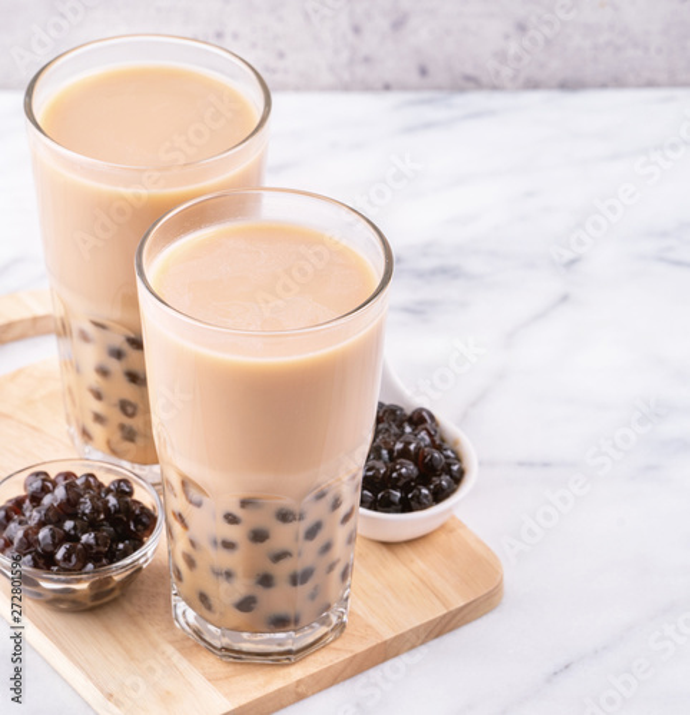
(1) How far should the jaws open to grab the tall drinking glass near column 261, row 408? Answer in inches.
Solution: 3.0
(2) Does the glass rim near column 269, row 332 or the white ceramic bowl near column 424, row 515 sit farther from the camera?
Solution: white ceramic bowl
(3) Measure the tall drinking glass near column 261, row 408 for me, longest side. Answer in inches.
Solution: 6.3
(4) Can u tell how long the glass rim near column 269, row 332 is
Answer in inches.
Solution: 3.4
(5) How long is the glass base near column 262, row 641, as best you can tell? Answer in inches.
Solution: 2.3
